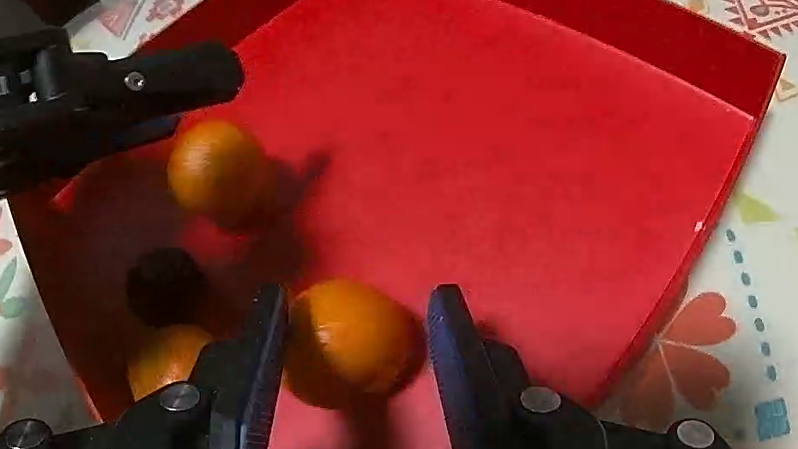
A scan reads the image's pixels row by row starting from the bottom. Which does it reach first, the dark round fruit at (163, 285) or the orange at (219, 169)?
The dark round fruit.

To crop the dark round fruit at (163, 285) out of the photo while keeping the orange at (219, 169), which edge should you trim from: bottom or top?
Bottom.

